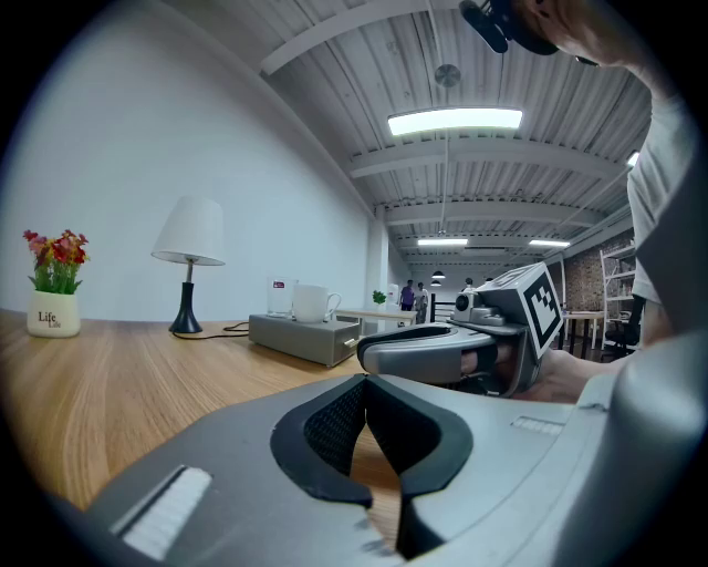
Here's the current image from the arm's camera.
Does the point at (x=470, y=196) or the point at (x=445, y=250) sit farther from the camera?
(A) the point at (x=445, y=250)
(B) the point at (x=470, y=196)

(A) the point at (x=445, y=250)

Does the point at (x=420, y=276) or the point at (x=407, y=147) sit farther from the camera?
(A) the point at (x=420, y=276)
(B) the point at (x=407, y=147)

(A) the point at (x=420, y=276)

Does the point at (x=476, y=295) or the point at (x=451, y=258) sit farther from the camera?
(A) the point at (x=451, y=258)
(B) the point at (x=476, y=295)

(A) the point at (x=451, y=258)

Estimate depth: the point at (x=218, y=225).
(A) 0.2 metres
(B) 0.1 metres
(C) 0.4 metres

(C) 0.4 metres

